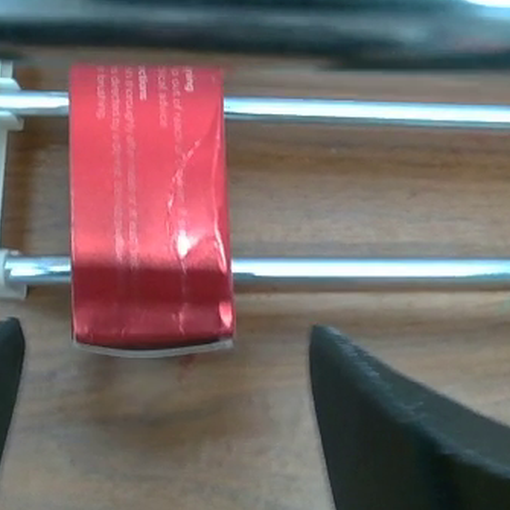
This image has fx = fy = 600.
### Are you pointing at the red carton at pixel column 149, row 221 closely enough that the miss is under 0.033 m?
yes

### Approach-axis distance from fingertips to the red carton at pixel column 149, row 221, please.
~0.019 m

